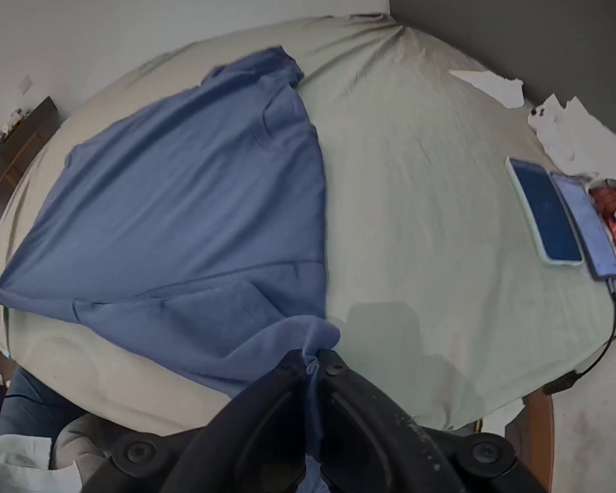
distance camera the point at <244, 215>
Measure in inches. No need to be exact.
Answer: 8 in.
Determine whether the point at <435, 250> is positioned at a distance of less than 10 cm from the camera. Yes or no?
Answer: No.
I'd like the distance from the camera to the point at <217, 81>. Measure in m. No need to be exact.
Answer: 0.37 m.
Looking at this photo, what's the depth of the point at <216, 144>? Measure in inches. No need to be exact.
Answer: 11 in.
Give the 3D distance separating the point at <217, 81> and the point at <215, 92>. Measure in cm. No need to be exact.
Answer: 3 cm.
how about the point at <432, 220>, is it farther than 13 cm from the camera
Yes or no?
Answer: Yes.
